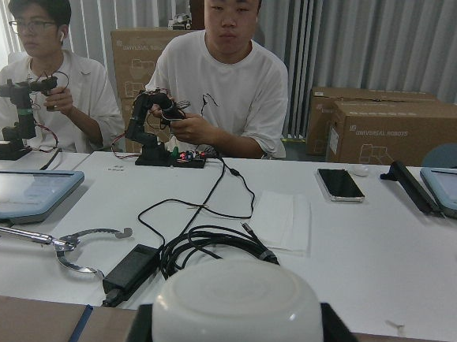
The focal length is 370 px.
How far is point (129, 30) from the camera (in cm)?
263.4
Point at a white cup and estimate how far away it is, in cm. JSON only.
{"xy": [231, 318], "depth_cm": 10.9}
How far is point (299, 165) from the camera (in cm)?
104.4
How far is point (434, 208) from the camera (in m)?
0.78
